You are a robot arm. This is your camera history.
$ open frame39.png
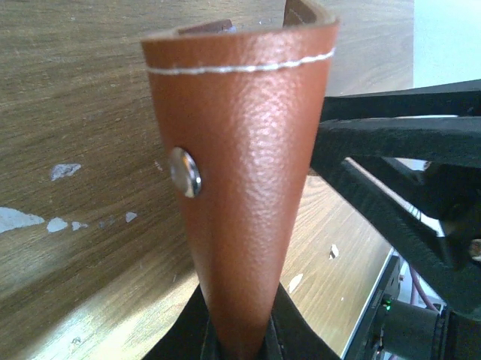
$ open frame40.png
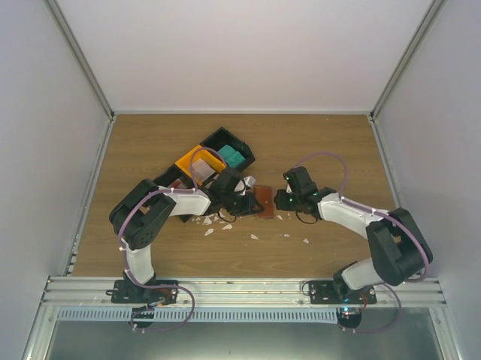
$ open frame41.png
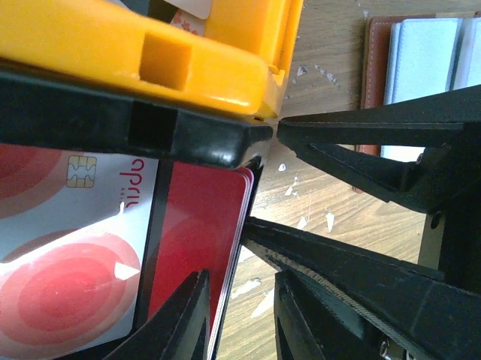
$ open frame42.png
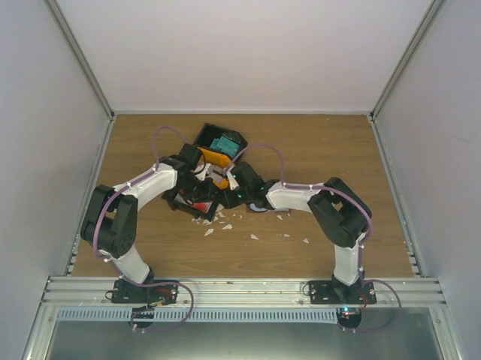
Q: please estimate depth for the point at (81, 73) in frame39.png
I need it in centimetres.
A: 8.7 centimetres.
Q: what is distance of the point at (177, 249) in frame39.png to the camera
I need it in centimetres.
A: 12.0 centimetres.
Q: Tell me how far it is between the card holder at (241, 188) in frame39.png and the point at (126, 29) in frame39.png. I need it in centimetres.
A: 8.6 centimetres.
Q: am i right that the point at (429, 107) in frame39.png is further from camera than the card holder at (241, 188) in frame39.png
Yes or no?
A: Yes.
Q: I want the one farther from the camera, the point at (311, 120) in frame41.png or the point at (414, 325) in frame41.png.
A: The point at (311, 120) in frame41.png.
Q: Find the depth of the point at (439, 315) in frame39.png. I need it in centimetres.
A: 33.0 centimetres.
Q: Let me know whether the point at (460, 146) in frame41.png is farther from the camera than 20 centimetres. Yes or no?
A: No.
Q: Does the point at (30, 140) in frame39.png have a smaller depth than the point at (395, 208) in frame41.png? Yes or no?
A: Yes.
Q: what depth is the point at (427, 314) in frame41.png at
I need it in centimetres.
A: 6.5 centimetres.
